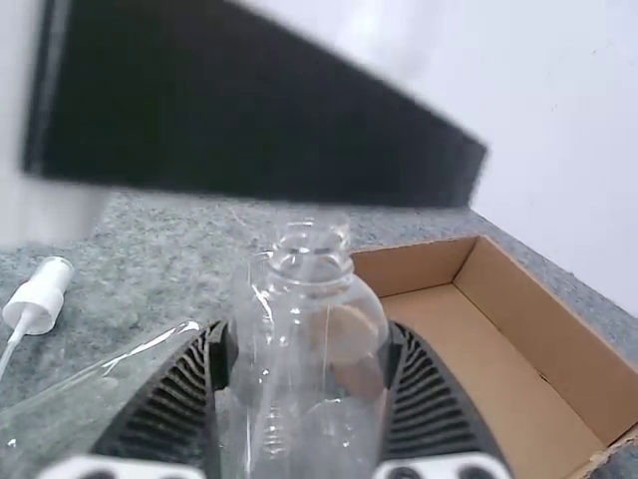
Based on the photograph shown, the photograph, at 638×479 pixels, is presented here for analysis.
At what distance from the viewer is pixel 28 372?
0.203 metres

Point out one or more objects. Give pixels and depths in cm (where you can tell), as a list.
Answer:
- clear bottle (304, 329)
- cardboard box (517, 329): 31.5 cm

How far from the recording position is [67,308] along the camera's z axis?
235 mm

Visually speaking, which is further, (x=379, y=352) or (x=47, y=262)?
(x=47, y=262)

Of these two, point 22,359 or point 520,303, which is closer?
point 22,359

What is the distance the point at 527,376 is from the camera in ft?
0.982

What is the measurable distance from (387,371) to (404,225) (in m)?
0.349

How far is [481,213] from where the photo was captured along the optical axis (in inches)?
20.50

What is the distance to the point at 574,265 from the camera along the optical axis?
17.81 inches

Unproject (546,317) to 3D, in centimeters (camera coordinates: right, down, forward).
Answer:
(14.4, 5.1, 29.7)

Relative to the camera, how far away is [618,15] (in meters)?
0.370

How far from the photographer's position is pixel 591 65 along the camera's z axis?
403 mm

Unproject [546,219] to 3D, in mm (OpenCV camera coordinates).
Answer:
(226, -22, 467)

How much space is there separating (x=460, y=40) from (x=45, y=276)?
1.506 feet

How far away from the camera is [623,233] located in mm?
413

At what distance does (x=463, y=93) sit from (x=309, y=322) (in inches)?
18.16

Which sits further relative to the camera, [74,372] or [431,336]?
[431,336]
